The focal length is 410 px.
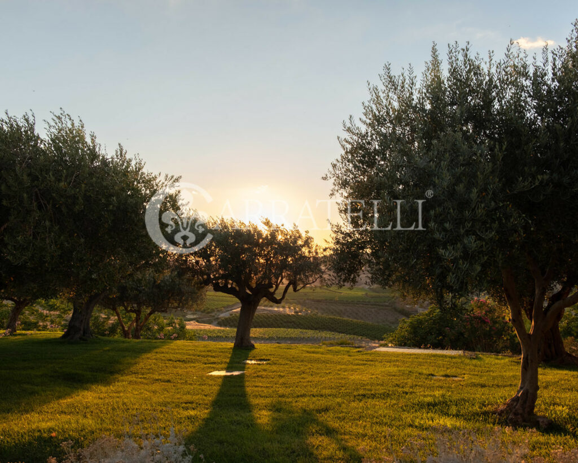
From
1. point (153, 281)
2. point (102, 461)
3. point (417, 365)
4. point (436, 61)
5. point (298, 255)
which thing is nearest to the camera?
point (102, 461)

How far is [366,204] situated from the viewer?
8945mm

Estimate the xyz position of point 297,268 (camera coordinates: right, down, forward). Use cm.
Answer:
(39, 175, 1947)

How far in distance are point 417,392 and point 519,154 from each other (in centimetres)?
690

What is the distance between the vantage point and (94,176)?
11.4m

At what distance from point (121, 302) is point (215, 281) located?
39.3ft

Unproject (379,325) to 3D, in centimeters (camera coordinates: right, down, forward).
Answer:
(1307, 1360, 5931)

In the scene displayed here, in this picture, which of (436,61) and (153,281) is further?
(153,281)

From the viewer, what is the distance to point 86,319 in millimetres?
23328

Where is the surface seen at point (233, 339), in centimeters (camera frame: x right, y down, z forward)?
(-482, 934, 3541)

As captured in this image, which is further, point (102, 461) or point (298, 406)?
point (298, 406)

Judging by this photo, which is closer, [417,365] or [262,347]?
[417,365]

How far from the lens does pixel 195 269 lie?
1962cm

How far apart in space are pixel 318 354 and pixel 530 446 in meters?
12.5

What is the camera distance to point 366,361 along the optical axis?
16.7m

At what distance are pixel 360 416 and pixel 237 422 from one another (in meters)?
2.66

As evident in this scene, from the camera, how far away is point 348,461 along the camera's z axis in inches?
258

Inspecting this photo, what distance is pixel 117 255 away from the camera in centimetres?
1270

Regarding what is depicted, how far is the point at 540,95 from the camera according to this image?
771 cm

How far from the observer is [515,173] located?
23.8 feet

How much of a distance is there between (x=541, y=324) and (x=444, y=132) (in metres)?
4.57

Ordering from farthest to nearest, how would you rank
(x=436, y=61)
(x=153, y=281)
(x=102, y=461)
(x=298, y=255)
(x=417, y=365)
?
1. (x=153, y=281)
2. (x=298, y=255)
3. (x=417, y=365)
4. (x=436, y=61)
5. (x=102, y=461)

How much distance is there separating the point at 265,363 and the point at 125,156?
30.6 feet
